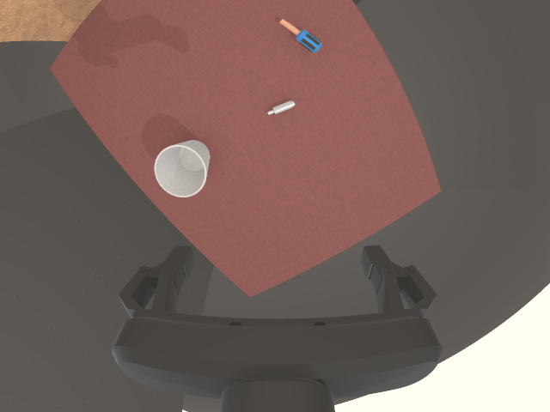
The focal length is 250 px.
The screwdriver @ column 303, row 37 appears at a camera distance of 32.5 centimeters.
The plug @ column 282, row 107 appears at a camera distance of 38.8 centimeters.
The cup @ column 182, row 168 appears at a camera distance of 43.4 centimeters.
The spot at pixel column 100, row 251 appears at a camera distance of 49.3 centimeters.
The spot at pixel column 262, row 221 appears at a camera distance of 50.3 centimeters.
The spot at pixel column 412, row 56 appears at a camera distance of 108.6 centimeters.
